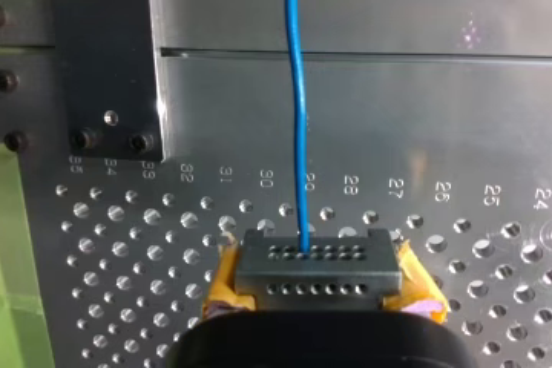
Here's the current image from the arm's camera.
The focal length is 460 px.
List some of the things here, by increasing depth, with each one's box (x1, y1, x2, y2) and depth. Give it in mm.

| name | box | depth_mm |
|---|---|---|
| black metal bracket | [54, 0, 164, 161] | 208 |
| black screw | [129, 133, 153, 155] | 216 |
| black screw | [71, 129, 97, 149] | 220 |
| black screw | [3, 130, 29, 153] | 231 |

